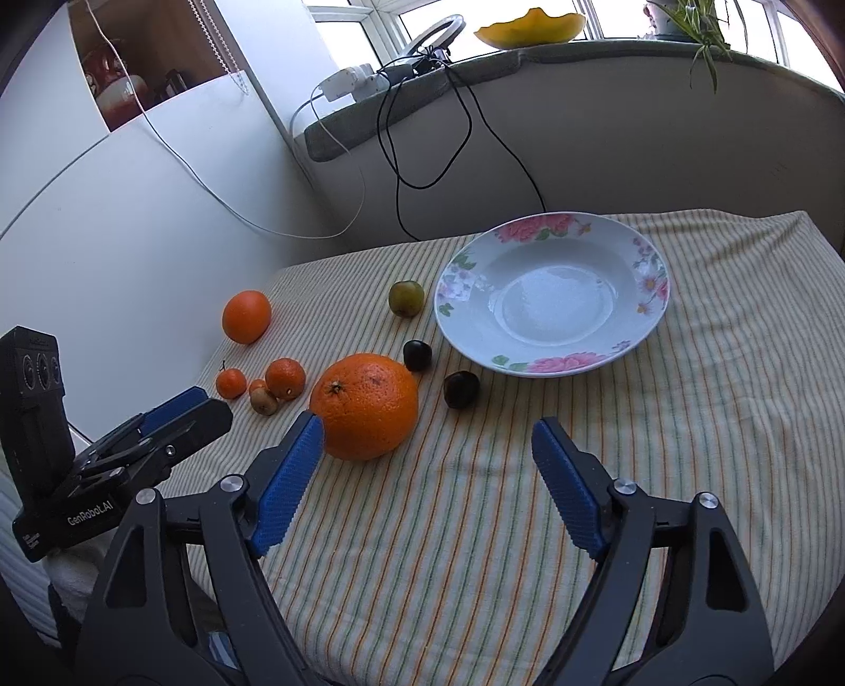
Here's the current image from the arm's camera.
Q: If you spun the picture half a turn, which of the big orange located at (364, 406) or the green fruit located at (406, 298) would sit higher in the frame?
A: The big orange
Q: When painting this scene from back to front, would the green fruit located at (406, 298) be painted after the big orange located at (364, 406)?
A: No
Q: Does `assert z(the big orange located at (364, 406)) >= z(the green fruit located at (406, 298))` pass, with z the distance along the camera's optical axis?
A: No
Q: Which of the big orange located at (364, 406) or the green fruit located at (406, 298) sits with a smaller gap to the image's upper border?
A: The green fruit
